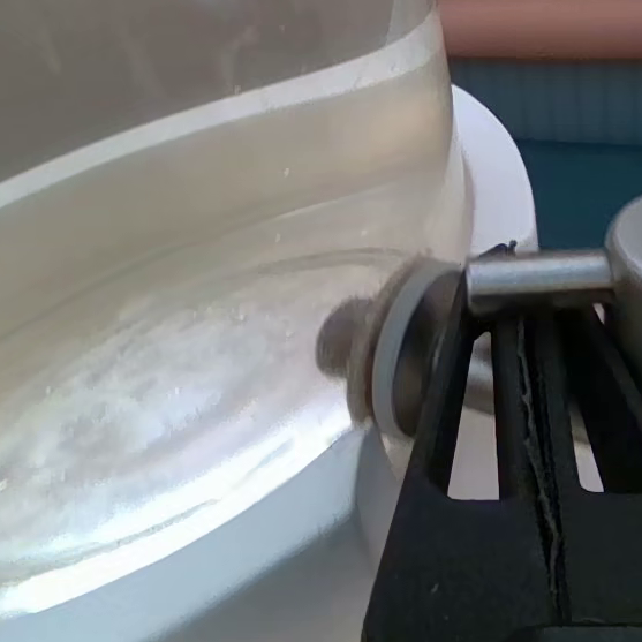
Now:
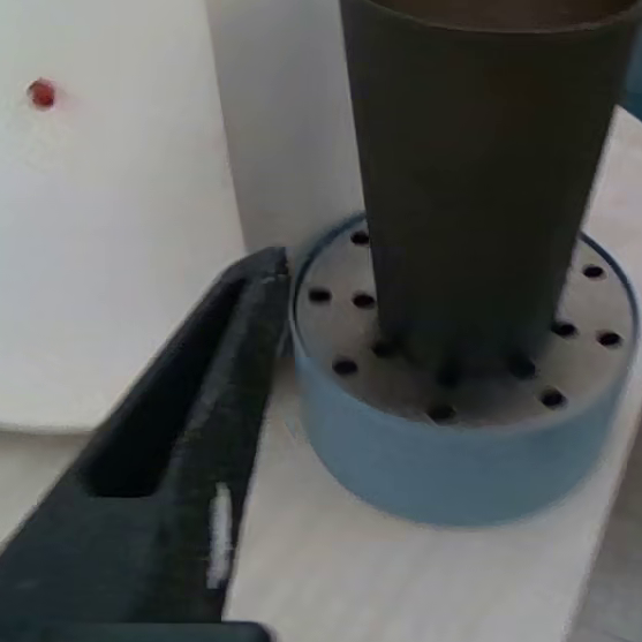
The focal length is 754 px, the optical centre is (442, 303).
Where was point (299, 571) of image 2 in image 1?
out of view
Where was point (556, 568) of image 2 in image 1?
out of view
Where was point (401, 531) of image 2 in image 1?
out of view
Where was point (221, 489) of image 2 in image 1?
on the gripper
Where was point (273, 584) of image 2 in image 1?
out of view
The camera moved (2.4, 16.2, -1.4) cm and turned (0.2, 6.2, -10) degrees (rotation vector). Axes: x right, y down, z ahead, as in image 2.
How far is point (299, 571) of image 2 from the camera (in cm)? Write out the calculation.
Match in image 1: out of view, so can't triangulate
Estimated depth ~ 24.6 cm
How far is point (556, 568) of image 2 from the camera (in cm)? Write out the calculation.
Match in image 1: out of view, so can't triangulate
Estimated depth ~ 24.7 cm
